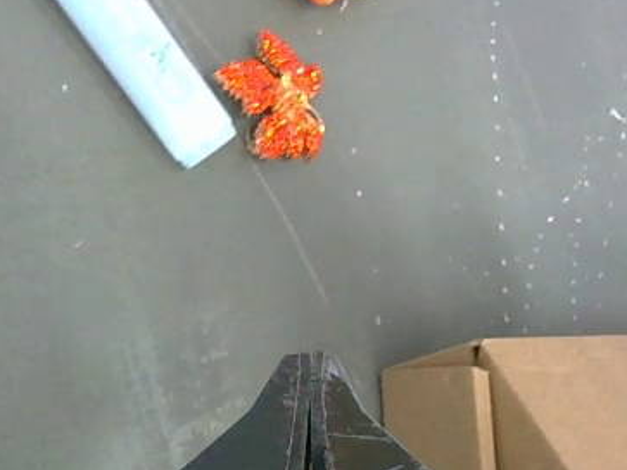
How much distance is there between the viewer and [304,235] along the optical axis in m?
0.239

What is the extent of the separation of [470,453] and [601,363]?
57 mm

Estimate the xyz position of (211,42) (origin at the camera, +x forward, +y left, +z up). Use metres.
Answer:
(0.238, 0.035, 0.066)

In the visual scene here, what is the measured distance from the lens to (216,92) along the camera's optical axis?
0.233 meters

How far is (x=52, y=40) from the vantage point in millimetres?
210

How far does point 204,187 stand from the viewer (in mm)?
224

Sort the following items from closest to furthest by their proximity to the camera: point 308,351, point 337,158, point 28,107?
point 28,107
point 308,351
point 337,158

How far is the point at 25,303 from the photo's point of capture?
0.189 metres

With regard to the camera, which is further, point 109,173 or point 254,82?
point 254,82

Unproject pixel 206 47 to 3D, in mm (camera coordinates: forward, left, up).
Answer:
(236, 37, 64)

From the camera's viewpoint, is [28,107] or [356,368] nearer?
[28,107]

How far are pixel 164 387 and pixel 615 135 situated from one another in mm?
257

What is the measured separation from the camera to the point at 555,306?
293mm

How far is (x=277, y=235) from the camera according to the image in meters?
0.233

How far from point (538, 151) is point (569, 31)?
0.239 feet

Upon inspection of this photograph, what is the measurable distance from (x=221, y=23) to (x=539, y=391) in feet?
0.531

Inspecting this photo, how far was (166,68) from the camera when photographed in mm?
211

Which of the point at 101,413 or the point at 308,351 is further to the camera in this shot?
the point at 308,351

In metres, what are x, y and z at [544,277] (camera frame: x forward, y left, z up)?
(0.294, -0.101, -0.019)

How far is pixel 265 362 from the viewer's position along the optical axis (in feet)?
0.723

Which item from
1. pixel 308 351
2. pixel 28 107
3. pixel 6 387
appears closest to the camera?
pixel 6 387

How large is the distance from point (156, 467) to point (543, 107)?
9.18 inches

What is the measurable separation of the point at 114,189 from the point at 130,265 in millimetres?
24
